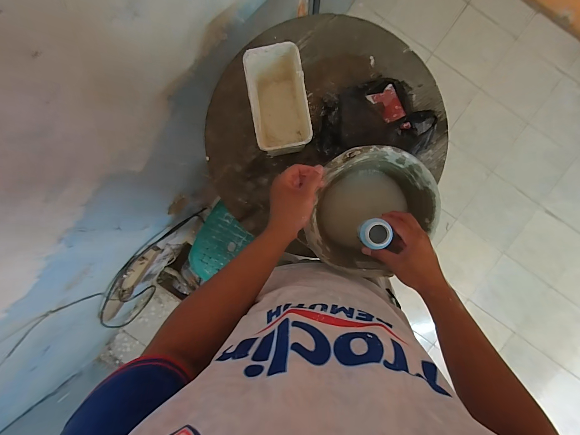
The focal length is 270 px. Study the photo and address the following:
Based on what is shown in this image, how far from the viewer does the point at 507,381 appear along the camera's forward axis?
36.9 cm

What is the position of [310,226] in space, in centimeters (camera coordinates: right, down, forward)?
(4.0, 1.7, 52.6)

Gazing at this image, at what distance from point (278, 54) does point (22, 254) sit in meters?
0.64

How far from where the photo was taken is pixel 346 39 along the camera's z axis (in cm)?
66.3

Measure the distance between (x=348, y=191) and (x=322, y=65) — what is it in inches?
12.74

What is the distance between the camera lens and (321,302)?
13.47 inches

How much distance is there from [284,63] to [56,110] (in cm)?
43.8

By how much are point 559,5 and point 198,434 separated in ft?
6.92

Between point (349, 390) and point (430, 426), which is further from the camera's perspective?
point (349, 390)

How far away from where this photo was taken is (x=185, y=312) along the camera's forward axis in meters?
0.35

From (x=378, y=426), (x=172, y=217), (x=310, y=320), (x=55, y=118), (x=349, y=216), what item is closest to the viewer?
(x=378, y=426)

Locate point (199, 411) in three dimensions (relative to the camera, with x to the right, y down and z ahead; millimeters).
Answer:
(-67, 143, 200)

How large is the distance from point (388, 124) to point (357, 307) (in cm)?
41.2

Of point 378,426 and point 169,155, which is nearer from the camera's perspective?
point 378,426

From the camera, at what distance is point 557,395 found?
1.47 meters

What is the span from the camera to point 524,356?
143.5 centimetres

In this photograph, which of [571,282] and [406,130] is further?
[571,282]

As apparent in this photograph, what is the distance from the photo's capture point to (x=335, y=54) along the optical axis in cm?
66.7

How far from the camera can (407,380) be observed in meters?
0.24

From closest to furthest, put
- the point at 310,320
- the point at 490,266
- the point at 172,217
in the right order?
the point at 310,320
the point at 172,217
the point at 490,266

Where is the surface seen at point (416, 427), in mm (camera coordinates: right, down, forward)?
(90, 150, 194)

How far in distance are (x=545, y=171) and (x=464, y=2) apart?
0.99 metres

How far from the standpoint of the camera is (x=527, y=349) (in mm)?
1427
